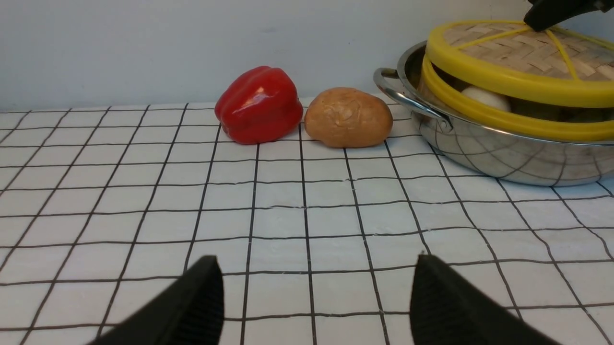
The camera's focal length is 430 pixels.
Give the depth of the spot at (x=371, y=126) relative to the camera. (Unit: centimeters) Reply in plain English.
I'd estimate 44 centimetres.

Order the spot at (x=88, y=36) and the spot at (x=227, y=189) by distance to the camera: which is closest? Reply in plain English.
The spot at (x=227, y=189), I think.

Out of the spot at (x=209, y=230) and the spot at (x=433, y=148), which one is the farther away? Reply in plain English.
That's the spot at (x=433, y=148).

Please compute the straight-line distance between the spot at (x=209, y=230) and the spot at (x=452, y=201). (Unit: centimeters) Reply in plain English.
Somewhere around 22 centimetres.

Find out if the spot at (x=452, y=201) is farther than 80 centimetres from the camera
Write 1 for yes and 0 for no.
0

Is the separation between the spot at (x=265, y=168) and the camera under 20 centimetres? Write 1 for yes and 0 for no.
0

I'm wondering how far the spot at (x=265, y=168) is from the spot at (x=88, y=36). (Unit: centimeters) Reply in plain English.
About 27 centimetres apart.

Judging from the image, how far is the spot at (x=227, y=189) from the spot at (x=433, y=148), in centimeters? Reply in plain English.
22 centimetres

